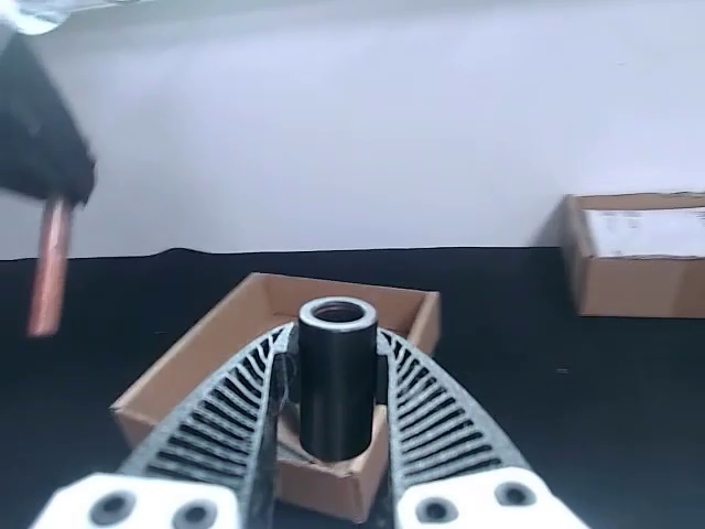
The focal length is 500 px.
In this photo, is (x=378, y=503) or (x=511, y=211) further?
(x=511, y=211)

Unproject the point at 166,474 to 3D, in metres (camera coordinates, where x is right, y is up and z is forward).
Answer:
(-0.030, -0.036, 0.083)

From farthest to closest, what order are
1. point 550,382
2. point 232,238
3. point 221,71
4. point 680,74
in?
point 232,238
point 221,71
point 680,74
point 550,382

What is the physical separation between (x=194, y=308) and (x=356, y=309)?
34.9 cm

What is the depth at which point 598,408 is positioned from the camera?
0.30 metres

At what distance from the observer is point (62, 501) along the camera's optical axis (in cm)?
7.3

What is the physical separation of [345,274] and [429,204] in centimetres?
10.1

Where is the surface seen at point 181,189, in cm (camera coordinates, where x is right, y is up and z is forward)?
(-16.7, 6.9, 50.4)

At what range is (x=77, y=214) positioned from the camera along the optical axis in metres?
0.55

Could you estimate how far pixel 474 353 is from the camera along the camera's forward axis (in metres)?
0.36

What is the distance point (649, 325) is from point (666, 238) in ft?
0.22

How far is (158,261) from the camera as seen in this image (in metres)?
0.54

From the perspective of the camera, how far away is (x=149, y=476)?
3.19 inches

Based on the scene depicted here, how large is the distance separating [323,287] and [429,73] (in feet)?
0.64

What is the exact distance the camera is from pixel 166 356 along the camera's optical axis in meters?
0.32

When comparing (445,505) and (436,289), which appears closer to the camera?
(445,505)

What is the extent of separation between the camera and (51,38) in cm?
45.5

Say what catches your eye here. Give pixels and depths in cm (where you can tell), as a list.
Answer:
- hanging bolt (50, 266)
- upright black sleeve (336, 386): 12.0 cm
